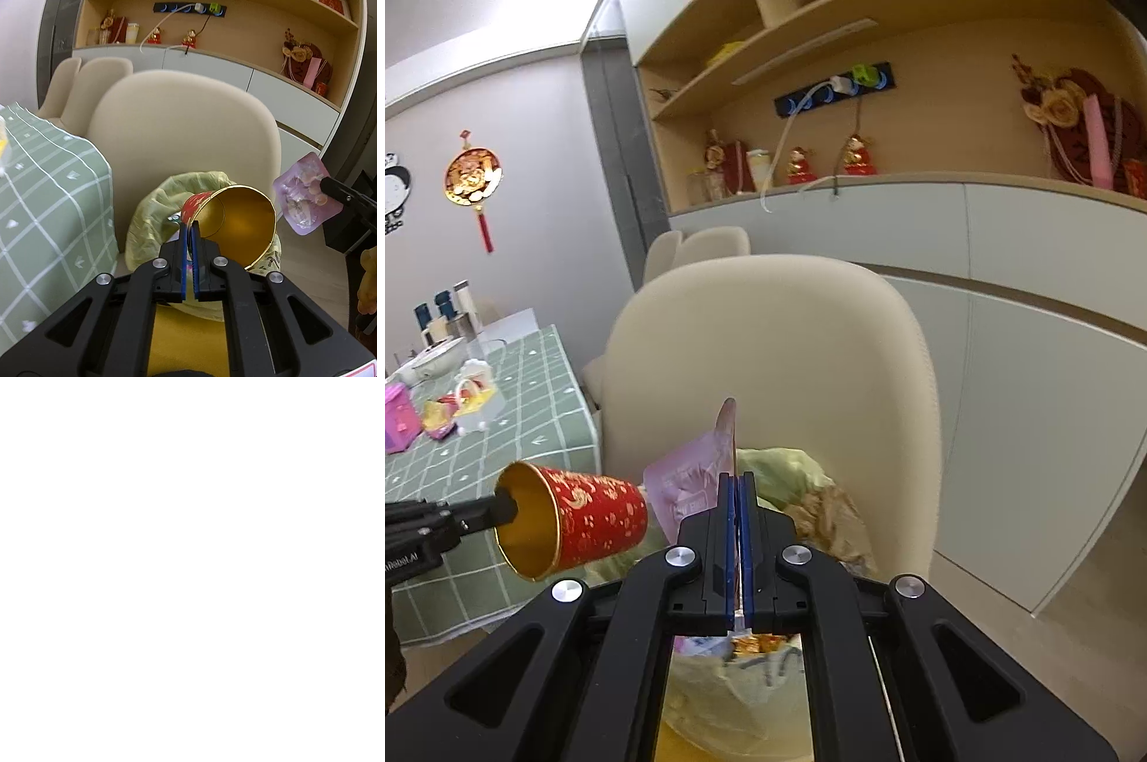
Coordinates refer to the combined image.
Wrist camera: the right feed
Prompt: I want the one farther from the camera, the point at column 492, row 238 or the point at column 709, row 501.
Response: My answer is the point at column 492, row 238.

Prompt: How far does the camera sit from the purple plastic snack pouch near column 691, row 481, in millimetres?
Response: Close to 149mm.

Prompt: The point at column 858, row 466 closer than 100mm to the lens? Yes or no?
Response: No.

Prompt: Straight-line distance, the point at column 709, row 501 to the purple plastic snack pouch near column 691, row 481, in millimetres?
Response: Just about 14mm.

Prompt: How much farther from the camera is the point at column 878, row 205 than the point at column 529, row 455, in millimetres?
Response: Roughly 363mm.

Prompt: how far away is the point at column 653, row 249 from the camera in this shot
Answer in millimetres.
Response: 1431mm or so.

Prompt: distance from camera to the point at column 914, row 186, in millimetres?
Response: Approximately 571mm.

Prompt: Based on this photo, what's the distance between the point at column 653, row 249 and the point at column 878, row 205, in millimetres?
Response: They're about 1072mm apart.

